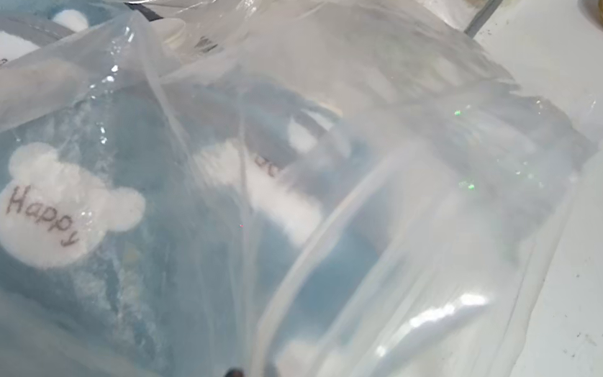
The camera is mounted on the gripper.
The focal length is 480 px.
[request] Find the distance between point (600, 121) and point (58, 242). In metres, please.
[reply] 0.452m
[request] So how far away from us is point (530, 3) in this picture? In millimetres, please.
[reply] 516mm
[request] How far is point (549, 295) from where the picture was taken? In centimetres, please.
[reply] 37.9cm
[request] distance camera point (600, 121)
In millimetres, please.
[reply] 459mm
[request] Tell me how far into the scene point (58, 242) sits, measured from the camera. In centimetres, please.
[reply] 21.5cm
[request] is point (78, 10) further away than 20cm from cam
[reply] yes
